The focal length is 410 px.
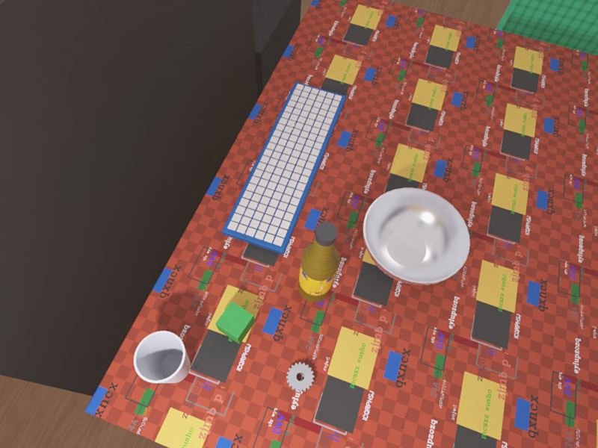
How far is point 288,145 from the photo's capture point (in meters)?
0.899

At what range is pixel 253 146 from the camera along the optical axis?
91.5 centimetres

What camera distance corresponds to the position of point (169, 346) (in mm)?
673

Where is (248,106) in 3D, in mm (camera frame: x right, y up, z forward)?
(-202, 471, 1646)

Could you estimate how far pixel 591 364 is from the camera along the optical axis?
724mm

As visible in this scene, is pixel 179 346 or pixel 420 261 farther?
pixel 420 261

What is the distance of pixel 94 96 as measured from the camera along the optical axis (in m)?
0.786

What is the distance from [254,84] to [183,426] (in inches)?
51.64

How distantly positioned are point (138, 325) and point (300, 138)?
0.502 meters

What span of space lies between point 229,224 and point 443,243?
1.373 feet

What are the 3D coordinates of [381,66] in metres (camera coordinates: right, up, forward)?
(0.211, 0.404, 1.052)

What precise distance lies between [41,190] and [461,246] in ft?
2.524

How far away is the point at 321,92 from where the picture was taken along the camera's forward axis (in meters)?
0.976

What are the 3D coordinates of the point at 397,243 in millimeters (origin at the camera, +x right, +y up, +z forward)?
(195, -38, 814)

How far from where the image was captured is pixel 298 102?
96.3 centimetres

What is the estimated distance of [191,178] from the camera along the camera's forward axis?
52.94 inches

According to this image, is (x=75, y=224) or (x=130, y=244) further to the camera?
(x=130, y=244)

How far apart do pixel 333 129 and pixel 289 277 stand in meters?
0.371

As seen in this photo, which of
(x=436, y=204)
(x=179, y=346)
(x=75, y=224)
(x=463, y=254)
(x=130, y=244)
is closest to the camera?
(x=179, y=346)

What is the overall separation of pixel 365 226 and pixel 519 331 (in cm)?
33.8

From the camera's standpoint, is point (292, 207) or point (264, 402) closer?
point (264, 402)

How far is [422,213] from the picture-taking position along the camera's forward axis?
82.4cm

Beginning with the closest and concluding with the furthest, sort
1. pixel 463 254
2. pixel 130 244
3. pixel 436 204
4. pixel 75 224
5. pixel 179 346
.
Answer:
1. pixel 179 346
2. pixel 463 254
3. pixel 436 204
4. pixel 75 224
5. pixel 130 244
